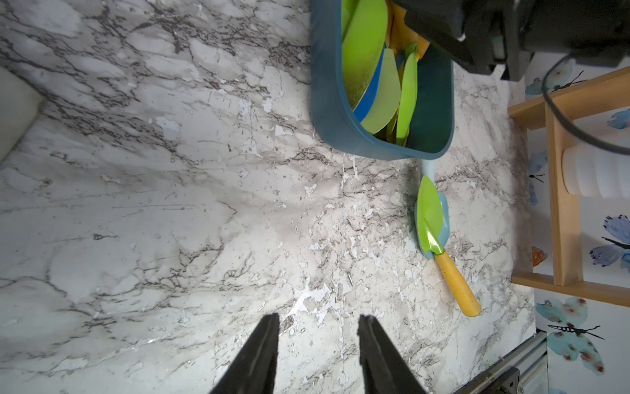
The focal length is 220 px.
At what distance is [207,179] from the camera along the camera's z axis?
17.6 centimetres

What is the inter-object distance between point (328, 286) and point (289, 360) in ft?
0.235

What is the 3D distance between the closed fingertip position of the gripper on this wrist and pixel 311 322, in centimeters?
13.9

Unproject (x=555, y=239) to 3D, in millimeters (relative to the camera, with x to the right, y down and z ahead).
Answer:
(457, 69, 423)

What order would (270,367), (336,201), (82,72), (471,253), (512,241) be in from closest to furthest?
(270,367), (82,72), (336,201), (471,253), (512,241)

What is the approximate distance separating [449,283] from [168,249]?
351 mm

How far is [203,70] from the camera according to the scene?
17.8cm

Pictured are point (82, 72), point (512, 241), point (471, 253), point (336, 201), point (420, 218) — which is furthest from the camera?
point (512, 241)

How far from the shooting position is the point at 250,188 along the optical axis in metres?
0.193

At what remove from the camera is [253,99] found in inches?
7.80

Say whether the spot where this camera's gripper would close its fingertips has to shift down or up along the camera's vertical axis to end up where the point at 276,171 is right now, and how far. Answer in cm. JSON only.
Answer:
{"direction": "up", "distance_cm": 7.6}

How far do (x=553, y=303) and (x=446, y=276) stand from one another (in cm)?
50.5

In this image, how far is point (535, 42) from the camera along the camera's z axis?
0.120m

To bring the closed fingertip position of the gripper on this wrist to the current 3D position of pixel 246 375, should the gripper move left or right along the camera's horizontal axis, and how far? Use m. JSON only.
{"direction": "left", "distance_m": 0.020}

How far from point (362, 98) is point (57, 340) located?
26.1cm

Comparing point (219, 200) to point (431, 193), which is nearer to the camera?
point (219, 200)

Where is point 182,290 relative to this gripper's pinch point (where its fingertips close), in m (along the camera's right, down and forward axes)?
(-0.101, 0.011, 0.068)

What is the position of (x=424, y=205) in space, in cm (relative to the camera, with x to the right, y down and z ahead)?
(14.1, 0.6, 29.4)

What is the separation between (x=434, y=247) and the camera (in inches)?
12.32

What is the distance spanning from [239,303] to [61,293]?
107 mm

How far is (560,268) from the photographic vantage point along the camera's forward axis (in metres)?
0.416

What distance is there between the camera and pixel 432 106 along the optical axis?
26.5 cm

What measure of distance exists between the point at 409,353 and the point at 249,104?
340 millimetres

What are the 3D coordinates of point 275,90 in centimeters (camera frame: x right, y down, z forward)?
(-4.0, -9.9, 20.9)

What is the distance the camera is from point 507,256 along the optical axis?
0.475 m

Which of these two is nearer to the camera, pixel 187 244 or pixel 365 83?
pixel 187 244
